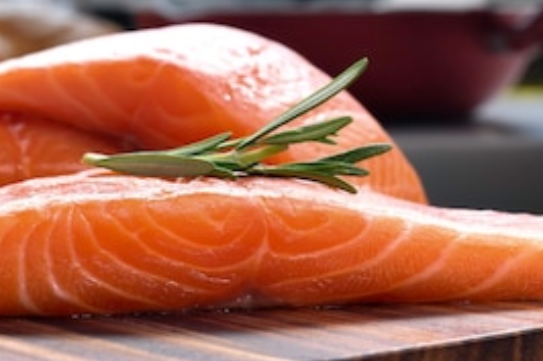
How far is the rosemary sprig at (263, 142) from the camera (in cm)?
56.6
